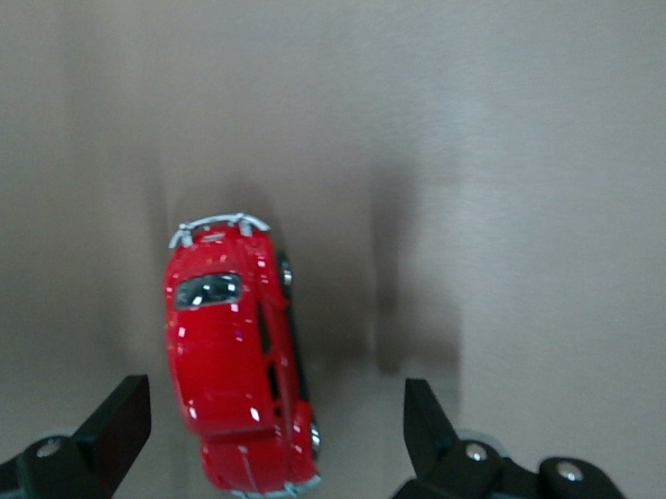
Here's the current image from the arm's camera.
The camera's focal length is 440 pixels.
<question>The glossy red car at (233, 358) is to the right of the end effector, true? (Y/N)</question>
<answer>N</answer>
